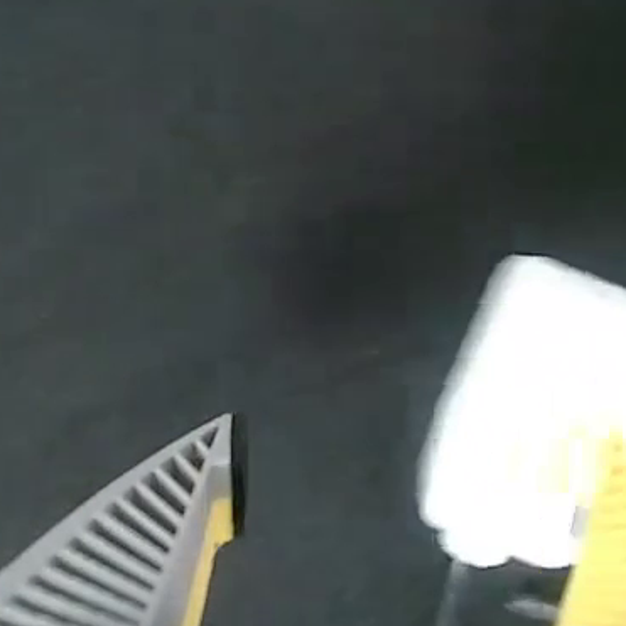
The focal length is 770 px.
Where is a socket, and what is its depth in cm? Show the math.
Position in the image: (554, 399)
Endpoints: (498, 563), (615, 286)
Size in the image = √((615 - 498)² + (563 - 286)²) = 301 px
Actual size ≈ 5.5 cm
Distance from the camera = focal length · actual size / size in the image = 770 · 5.5 / 301 = 14.1 cm
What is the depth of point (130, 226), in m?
0.150
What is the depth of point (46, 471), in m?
0.161
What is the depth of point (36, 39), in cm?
14.7
